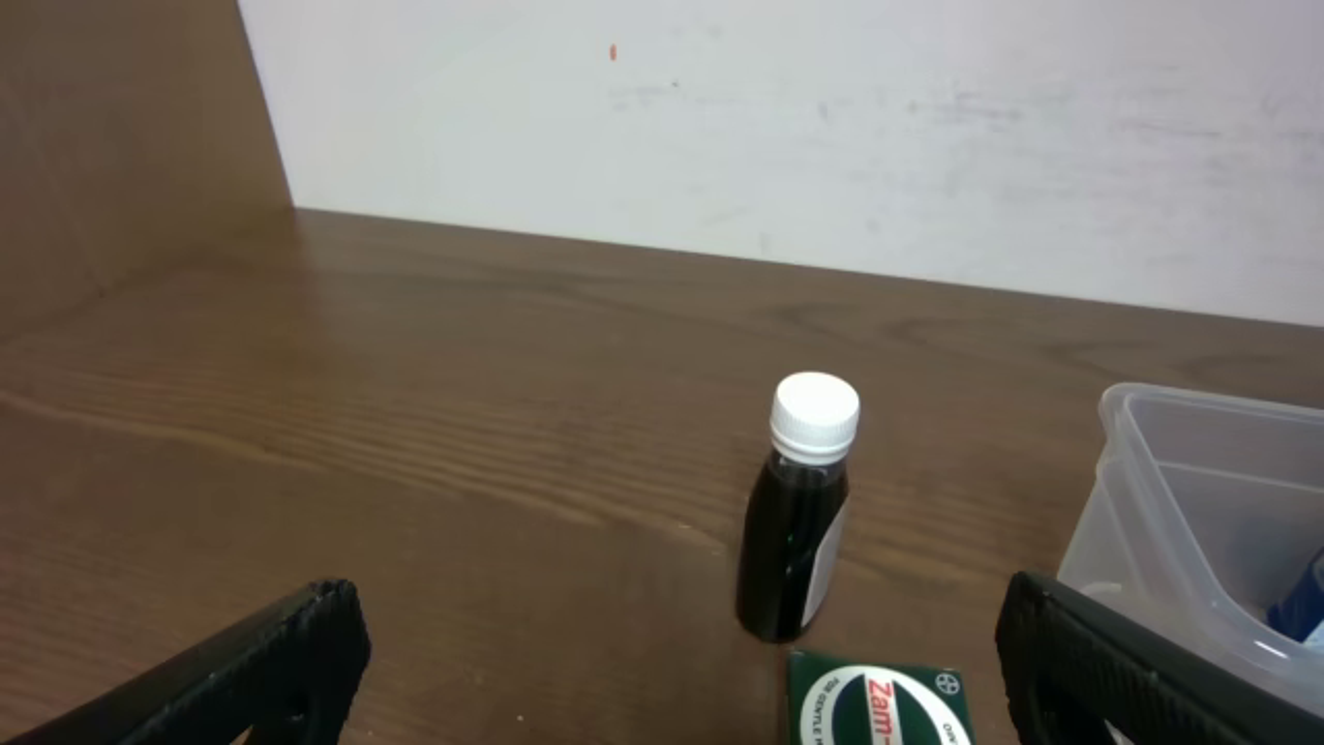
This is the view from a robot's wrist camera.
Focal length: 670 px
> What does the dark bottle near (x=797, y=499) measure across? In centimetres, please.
3.4cm
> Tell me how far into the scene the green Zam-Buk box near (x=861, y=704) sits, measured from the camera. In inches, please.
Approximately 9.0in.
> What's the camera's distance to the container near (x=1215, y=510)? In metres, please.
I'd say 0.273m.
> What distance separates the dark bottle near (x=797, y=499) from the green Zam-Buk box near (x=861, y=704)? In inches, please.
My estimate is 2.8in.
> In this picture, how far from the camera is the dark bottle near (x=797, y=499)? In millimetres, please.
Approximately 243mm.
